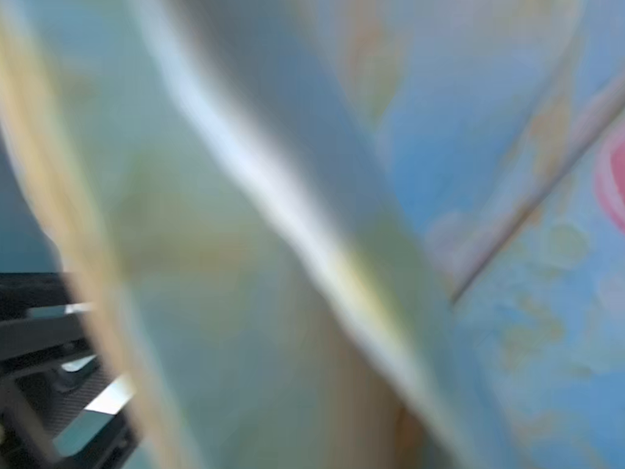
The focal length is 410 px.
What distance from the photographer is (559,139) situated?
12.2 centimetres

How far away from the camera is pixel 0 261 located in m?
0.253

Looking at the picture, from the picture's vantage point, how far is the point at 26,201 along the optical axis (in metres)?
0.228

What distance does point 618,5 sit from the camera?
0.342 feet

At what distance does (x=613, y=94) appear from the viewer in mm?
112

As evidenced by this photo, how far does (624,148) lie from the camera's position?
0.116m

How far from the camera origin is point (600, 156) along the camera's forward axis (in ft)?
0.393

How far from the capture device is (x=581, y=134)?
119 mm

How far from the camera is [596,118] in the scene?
0.379ft
